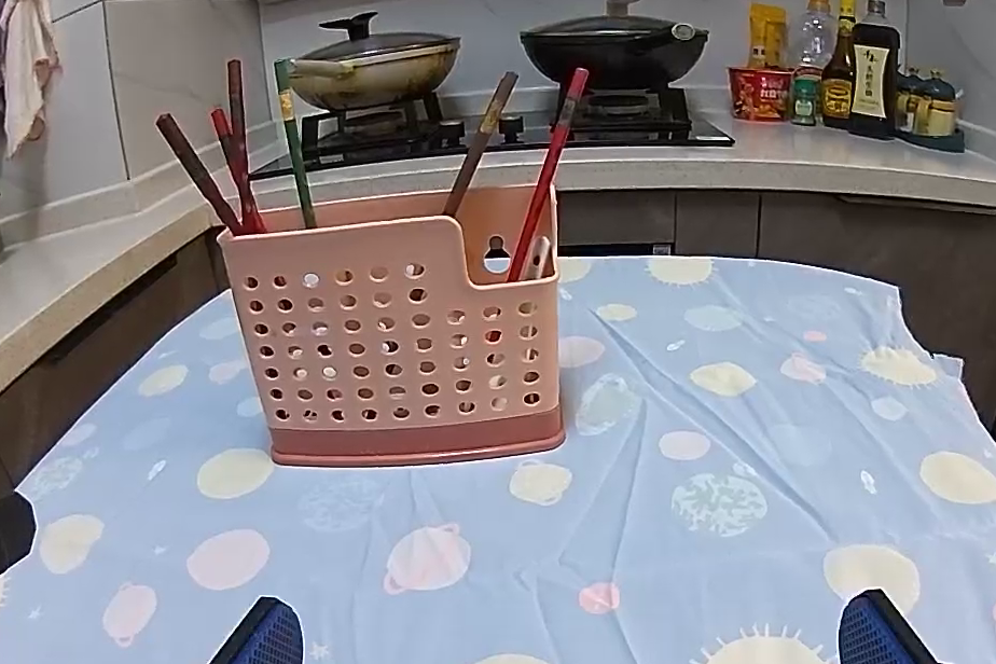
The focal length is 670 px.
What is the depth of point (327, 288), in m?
0.331
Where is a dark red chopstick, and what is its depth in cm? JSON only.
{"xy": [577, 85], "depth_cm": 35.4}
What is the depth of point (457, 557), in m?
0.322
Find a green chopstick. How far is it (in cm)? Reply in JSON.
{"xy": [295, 153], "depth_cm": 34.7}
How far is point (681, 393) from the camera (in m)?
0.443
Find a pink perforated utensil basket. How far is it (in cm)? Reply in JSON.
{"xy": [385, 348], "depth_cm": 35.5}
